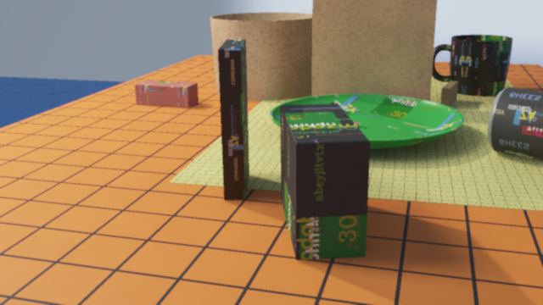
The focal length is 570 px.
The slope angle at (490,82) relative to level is 83 deg.
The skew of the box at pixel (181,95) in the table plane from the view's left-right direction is 18 deg.
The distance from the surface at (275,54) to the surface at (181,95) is 14.2 centimeters.
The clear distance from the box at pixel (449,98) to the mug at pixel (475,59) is 3.7 centimeters.
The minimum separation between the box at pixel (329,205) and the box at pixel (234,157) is 2.9 centimeters.
